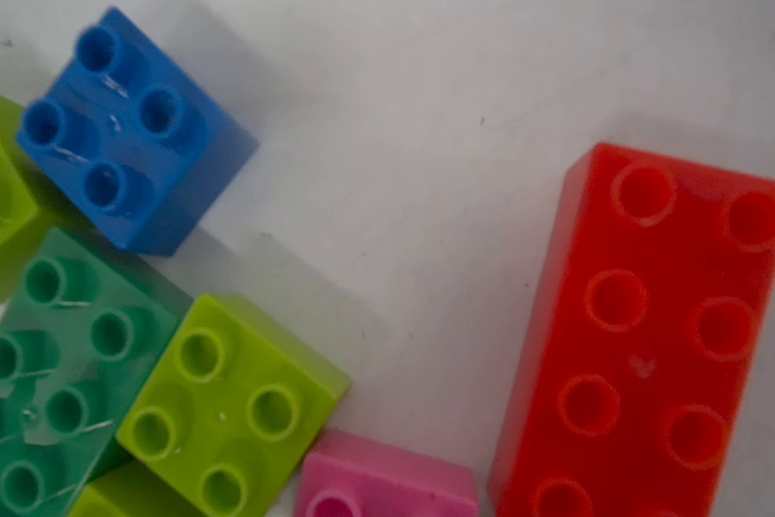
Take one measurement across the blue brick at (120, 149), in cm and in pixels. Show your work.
Physical span ≈ 3.1 cm
Edge pixels: (71, 200), (189, 78)
Span in pixels = √((189 − 71)² + (200 − 78)²) = 170 px
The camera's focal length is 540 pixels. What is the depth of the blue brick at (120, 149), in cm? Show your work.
Distance from the camera = focal length × physical span / span in pixels = 540 × 3.1 / 170 = 9.8 cm
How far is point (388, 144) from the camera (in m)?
0.11
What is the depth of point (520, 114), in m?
0.11
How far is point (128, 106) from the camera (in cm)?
10.3
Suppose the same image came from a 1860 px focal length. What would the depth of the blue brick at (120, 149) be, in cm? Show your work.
Distance from the camera = focal length × physical span / span in pixels = 1860 × 3.1 / 170 = 33.9 cm
